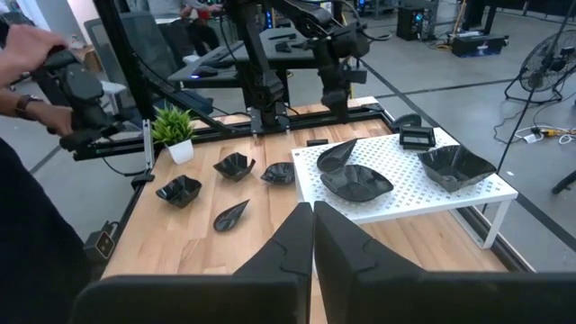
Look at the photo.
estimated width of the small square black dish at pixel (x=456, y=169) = 9.3 cm
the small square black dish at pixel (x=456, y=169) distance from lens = 47.7 cm
